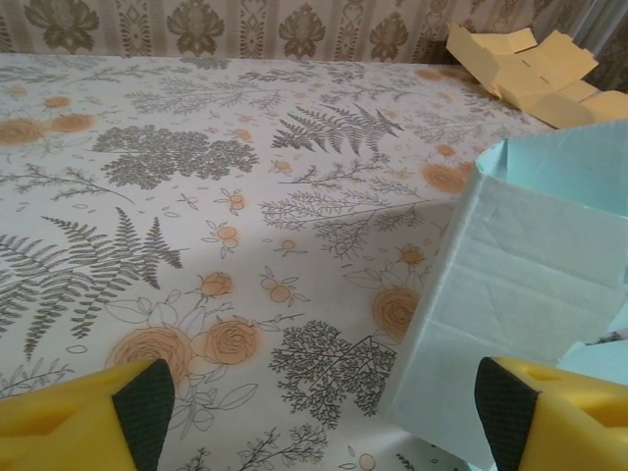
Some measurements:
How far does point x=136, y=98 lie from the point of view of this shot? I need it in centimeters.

Around 36.9 centimeters.

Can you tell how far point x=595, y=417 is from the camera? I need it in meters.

About 0.070 meters from the camera.

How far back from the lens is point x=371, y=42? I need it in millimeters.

Approximately 573 millimeters.

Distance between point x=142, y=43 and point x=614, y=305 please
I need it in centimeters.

Close to 53.0 centimeters.

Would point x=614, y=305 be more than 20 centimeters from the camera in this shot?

no

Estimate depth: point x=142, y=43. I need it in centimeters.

46.2 centimeters or so.

